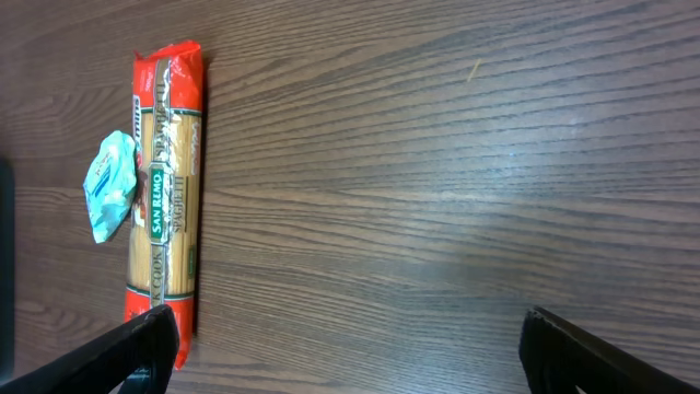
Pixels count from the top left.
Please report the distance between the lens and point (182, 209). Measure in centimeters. Approximately 34.0 centimeters
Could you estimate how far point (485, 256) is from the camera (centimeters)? Approximately 25.3 centimeters
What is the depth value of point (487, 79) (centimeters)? Approximately 25.2 centimeters
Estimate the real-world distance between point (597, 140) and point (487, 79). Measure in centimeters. Approximately 8.2 centimeters
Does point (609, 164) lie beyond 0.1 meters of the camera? Yes
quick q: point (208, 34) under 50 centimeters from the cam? Yes
